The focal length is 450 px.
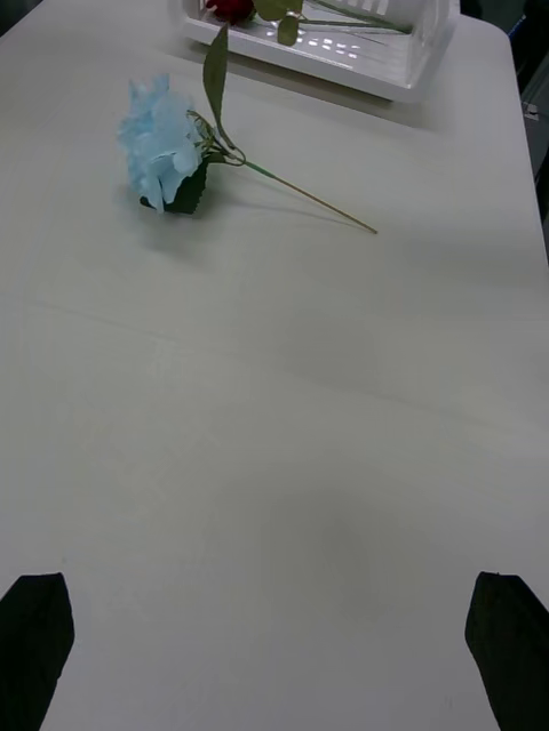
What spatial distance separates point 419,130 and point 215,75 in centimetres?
32.3

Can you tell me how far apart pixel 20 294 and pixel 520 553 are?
465 mm

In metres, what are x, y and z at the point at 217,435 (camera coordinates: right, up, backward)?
(-0.043, -0.055, -0.354)

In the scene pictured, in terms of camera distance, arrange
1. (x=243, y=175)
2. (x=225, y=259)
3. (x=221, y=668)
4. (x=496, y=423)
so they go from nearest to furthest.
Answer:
(x=221, y=668)
(x=496, y=423)
(x=225, y=259)
(x=243, y=175)

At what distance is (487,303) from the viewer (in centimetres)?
47.9

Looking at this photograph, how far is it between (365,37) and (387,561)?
783 millimetres

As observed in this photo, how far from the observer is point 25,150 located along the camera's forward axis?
47.4 centimetres

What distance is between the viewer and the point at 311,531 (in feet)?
1.08

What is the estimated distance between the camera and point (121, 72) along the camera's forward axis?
0.57m

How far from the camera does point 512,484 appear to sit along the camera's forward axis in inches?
14.85

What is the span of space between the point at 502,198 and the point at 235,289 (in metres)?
0.40

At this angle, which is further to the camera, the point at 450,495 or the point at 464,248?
the point at 464,248

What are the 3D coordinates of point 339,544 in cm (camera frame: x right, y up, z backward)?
(4.9, -13.1, -32.9)

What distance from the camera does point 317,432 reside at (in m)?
0.37

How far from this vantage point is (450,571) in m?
0.33

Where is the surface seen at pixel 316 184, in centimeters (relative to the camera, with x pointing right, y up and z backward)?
(5.2, 21.4, -52.7)

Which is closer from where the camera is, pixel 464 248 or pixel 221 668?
pixel 221 668

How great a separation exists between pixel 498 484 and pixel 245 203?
0.37m

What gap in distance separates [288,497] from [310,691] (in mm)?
123

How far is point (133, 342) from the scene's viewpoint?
38.2 centimetres

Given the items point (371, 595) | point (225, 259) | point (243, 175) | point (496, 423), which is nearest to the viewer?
point (371, 595)

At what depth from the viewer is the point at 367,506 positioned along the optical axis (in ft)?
1.14

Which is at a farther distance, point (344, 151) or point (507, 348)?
point (344, 151)
